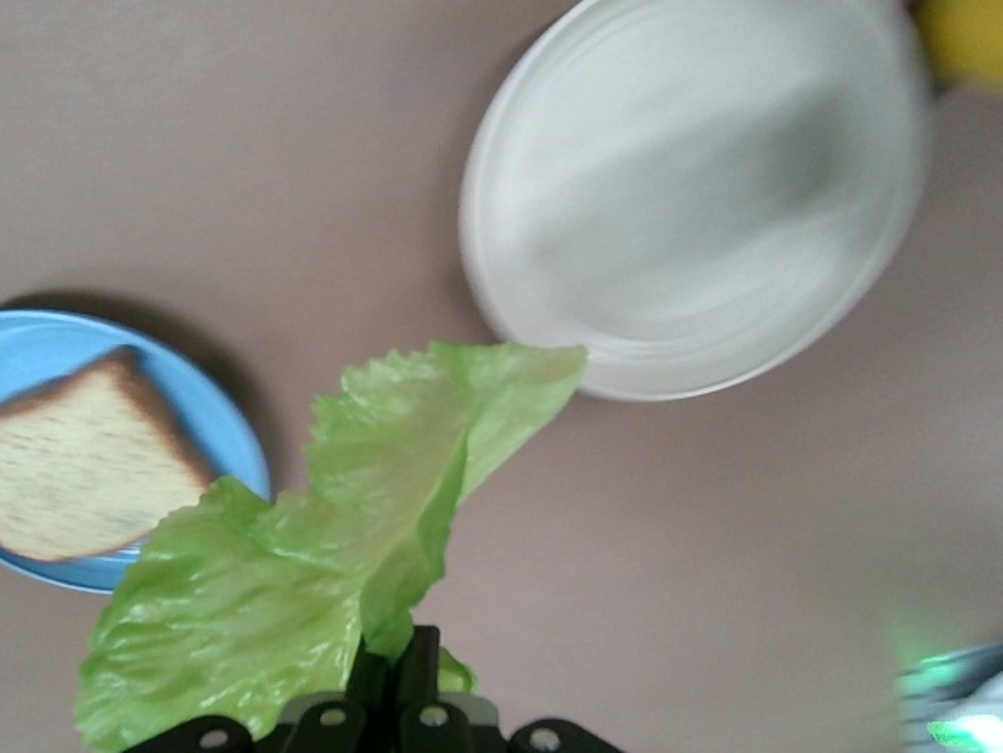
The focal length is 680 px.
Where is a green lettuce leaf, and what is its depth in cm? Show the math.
Pixel: (247, 601)
Edges: (87, 745), (575, 348)
Size in pixels = sqrt((575 - 87)^2 + (745 - 348)^2) = 629 px
True size: about 14.6 cm
Distance = focal length * true size / size in pixels = 680 * 14.6 / 629 = 15.8 cm
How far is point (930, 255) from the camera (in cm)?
34.5
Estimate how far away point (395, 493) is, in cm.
15.2
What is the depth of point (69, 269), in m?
0.337
